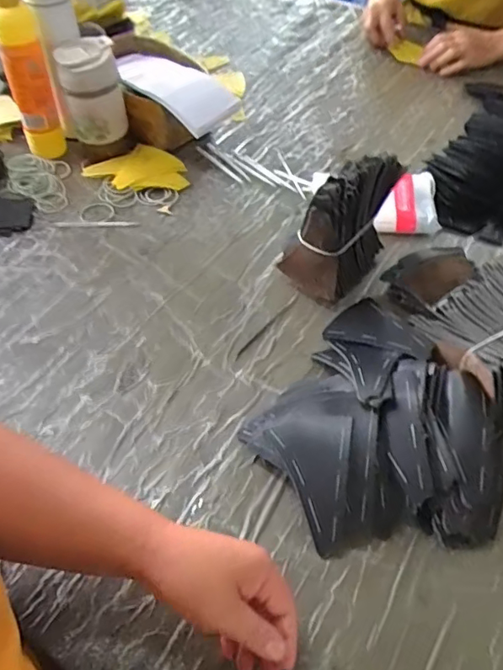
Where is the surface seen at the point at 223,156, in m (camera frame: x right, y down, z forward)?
(-0.043, -0.277, 0.816)

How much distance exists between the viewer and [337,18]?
1.100m

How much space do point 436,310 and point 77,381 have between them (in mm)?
404

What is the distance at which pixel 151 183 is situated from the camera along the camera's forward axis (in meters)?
0.762

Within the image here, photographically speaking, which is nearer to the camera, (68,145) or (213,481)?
(213,481)

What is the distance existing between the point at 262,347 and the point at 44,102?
0.455m

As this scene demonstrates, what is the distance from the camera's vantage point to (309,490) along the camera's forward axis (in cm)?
49.2

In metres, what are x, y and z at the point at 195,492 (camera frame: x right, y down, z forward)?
(-0.054, 0.150, 0.514)

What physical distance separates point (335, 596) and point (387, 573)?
51 millimetres

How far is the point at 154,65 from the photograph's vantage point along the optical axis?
0.814m

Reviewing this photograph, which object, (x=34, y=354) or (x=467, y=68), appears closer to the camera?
(x=34, y=354)

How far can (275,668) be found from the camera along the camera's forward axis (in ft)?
1.278

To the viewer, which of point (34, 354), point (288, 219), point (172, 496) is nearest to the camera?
point (172, 496)

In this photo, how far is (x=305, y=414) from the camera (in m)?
0.525

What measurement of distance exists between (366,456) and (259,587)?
0.164 meters

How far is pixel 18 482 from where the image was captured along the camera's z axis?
1.269 feet

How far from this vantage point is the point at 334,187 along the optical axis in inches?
22.11

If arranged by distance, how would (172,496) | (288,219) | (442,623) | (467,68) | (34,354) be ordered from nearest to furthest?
(442,623)
(172,496)
(34,354)
(288,219)
(467,68)

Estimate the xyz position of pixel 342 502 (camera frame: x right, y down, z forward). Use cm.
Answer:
(8.1, 14.9, 48.1)

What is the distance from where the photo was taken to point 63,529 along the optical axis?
385 millimetres

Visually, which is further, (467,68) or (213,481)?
(467,68)

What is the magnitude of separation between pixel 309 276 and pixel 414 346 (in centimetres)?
15.1

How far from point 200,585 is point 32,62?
64.2cm
